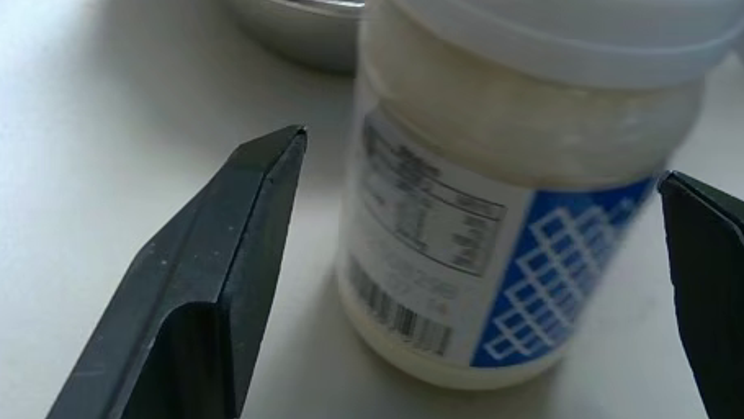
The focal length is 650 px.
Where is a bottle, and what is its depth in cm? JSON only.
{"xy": [525, 102], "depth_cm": 9.1}
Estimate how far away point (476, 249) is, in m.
0.11
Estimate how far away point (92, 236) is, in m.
0.16
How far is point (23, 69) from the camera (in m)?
0.20
